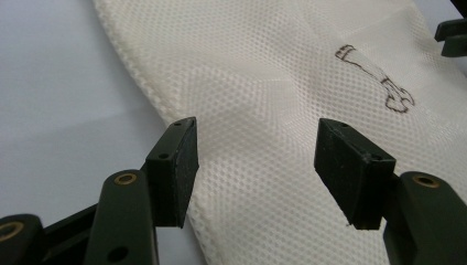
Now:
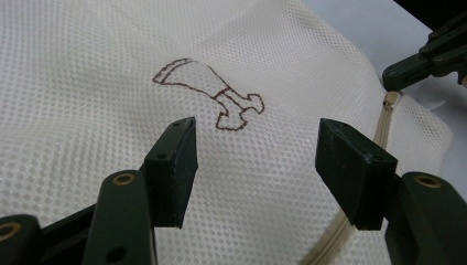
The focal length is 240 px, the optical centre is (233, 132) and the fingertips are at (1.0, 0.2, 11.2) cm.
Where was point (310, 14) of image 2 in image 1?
[426, 37]
